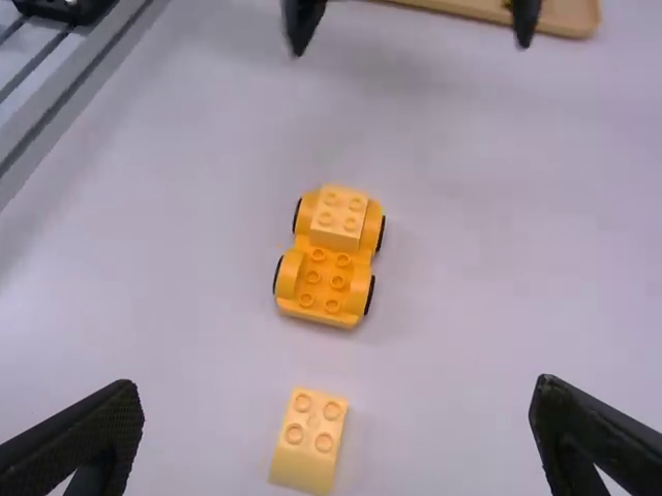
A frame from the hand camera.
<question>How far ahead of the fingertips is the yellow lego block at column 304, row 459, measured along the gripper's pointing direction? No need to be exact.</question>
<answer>3 inches</answer>
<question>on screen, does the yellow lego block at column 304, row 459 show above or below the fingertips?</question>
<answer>Below</answer>
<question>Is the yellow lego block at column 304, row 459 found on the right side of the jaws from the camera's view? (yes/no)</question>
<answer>No</answer>
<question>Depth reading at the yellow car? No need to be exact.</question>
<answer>10 inches</answer>
